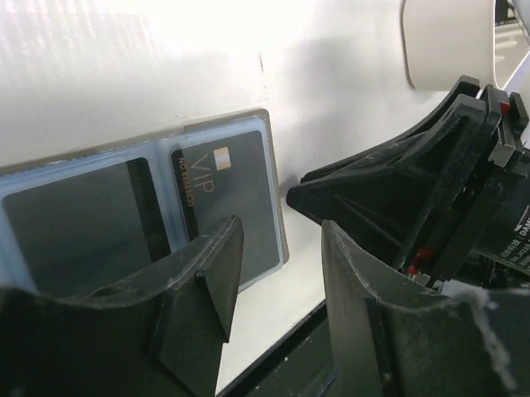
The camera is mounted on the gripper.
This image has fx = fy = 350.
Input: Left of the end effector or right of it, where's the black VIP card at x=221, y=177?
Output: left
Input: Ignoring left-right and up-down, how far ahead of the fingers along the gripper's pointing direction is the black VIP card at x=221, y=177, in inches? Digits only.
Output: 1.4
